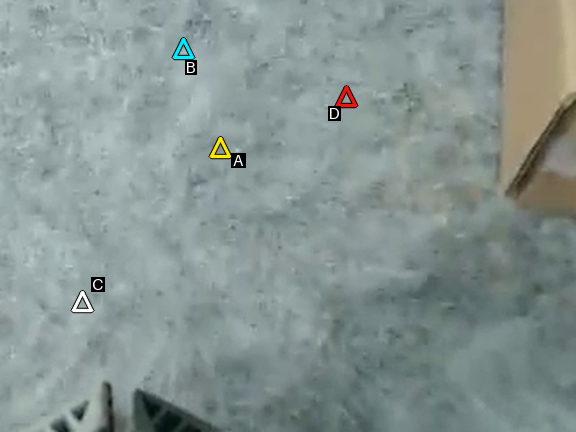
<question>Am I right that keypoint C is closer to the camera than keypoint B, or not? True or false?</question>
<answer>True</answer>
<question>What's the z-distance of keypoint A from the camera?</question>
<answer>Roughly 19.5cm</answer>
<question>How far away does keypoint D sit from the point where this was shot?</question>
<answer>Roughly 20.4cm</answer>
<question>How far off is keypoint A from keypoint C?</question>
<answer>Roughly 5.1cm</answer>
